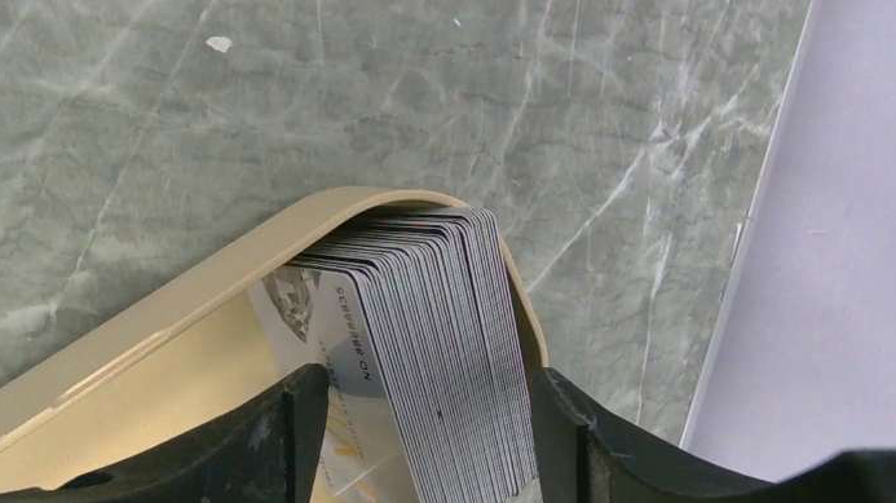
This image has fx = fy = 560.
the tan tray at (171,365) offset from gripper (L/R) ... 7.1cm to the left
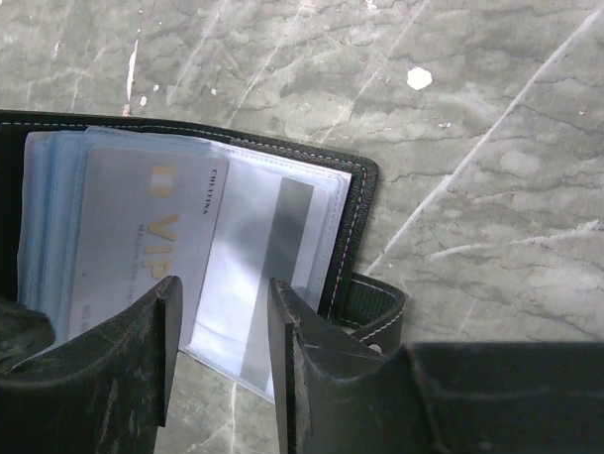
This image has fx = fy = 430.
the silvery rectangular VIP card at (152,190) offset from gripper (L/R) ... 2.4cm to the left
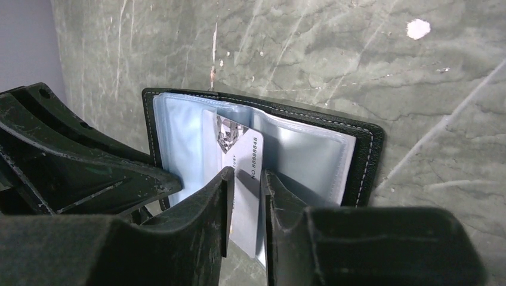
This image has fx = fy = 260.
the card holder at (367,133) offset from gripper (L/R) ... 5.1cm to the right
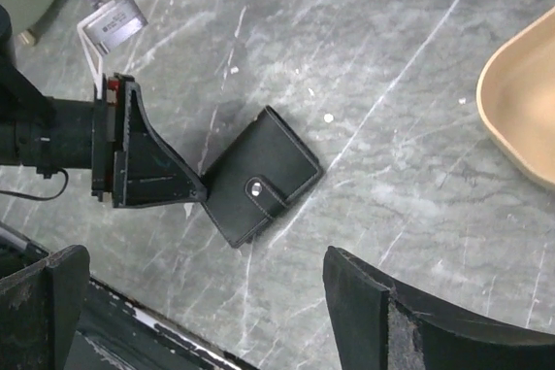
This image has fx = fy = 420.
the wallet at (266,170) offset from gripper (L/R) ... 4.4cm to the right
